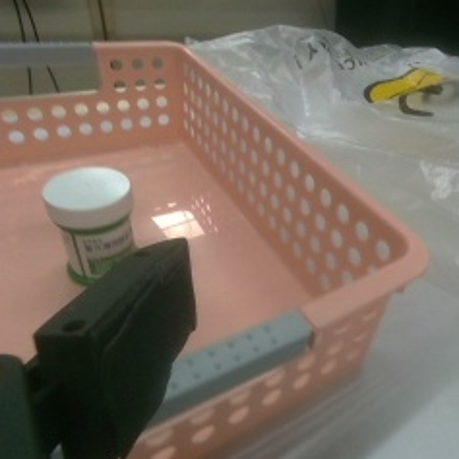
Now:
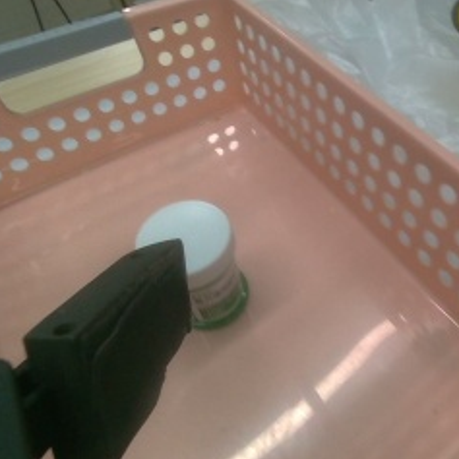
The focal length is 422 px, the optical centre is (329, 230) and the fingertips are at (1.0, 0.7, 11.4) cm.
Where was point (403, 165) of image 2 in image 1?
[297, 178]
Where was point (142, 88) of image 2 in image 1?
[94, 105]
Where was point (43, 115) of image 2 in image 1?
out of view
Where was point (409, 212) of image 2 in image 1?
[296, 216]
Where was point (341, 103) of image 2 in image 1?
[258, 132]
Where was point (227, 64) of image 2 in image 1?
[173, 103]
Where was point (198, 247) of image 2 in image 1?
[88, 194]
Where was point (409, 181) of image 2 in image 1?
[300, 191]
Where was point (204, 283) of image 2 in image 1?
[91, 227]
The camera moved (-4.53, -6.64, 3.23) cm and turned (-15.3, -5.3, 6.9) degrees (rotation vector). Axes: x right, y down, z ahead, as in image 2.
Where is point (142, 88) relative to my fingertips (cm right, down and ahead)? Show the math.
In image 1: (94, 105)
Lens distortion: small
Without the rotation = (94, 105) rotated by (15.3, 5.3, -6.9) degrees = (99, 10)
Shift in y = 10 − 88 = -78 px
Pixels from centre = 10 − 230 = -220 px
Depth = (focal length × move down − pixels from centre × move ahead) / shift = (422 × (-6.64) − (-220) × 3.23) / (-78) = (-2802.08 − (-710.6)) / (-78) = -2091.48 / (-78) = 26.8 cm
Right of the camera = (x − centre x) × depth / focal length = (142 − 329) × 26.8 / 422 = -11.9 cm
Down from the camera = (y − centre y) × depth / focal length = (88 − 230) × 26.8 / 422 = -9.0 cm
From the fingertips = (right, down, depth) − fingertips = (-11.9, -9.0, 26.8) − (1.0, 0.7, 11.4) = (-12.9, -9.7, 15.4) cm
If I closed now, would that point be between the fingertips? no
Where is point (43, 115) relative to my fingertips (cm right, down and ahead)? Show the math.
In image 1: out of view, so can't triangulate
Depth ≈ 24.4 cm
Right of the camera ≈ -16.7 cm
Down from the camera ≈ -6.8 cm
From the fingertips = (right, down, depth) − fingertips = (-16.7, -6.8, 24.4) − (1.0, 0.7, 11.4) = (-17.7, -7.5, 13.0) cm
If I closed now, would that point be between the fingertips? no
